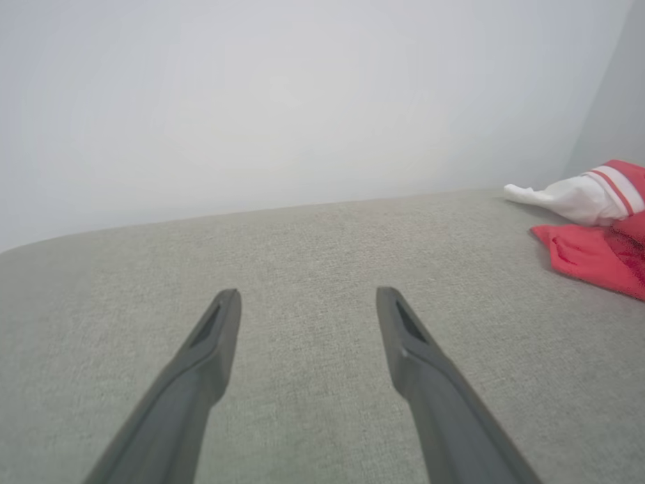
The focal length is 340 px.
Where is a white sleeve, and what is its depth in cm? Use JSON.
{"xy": [575, 197], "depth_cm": 33.0}
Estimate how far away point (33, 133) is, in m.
0.460
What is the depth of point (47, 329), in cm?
25.7
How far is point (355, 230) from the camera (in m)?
0.344
